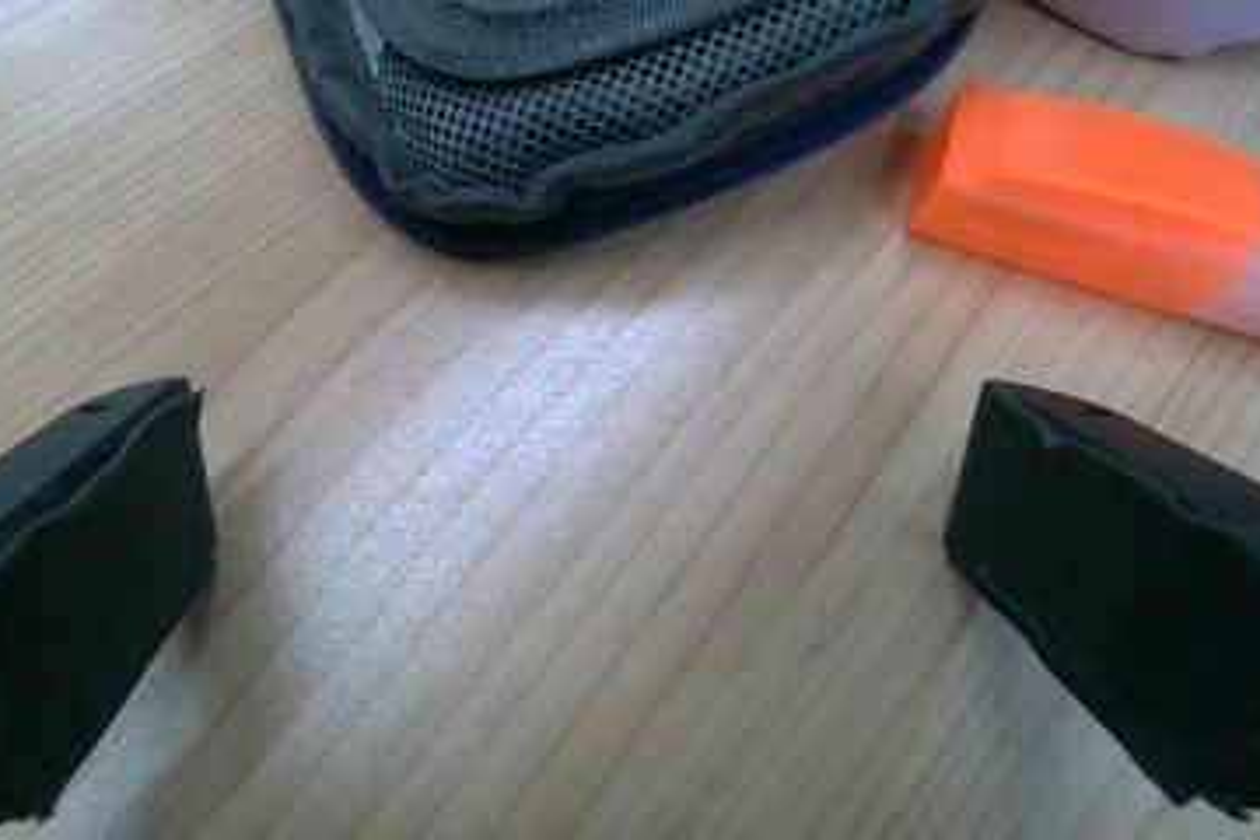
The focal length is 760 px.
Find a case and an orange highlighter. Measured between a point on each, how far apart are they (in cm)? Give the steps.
Case: at (614, 89), depth ≈ 10.2 cm
Orange highlighter: at (1083, 201), depth ≈ 10.2 cm
Difference in the image plane ≈ 6.5 cm
Depth difference = 10.2 - 10.2 = 0.0 cm
Straight-line distance = √(difference in the image plane² + depth difference²) = √(6.5² + 0.0²) = 6.5 cm
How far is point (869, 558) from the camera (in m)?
0.096
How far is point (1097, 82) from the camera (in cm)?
12.8
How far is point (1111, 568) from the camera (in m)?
0.067
